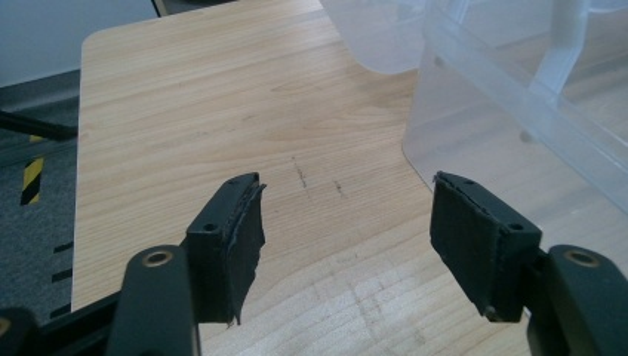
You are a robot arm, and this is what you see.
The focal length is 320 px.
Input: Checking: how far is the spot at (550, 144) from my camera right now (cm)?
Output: Roughly 12.1 centimeters.
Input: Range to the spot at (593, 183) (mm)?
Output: 109 millimeters.
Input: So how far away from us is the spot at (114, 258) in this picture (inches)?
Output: Around 7.6 inches.
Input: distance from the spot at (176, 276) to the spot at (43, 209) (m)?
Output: Close to 1.145 meters.
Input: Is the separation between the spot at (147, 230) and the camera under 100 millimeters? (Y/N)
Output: N
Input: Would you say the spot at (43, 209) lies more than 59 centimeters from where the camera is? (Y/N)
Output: Y
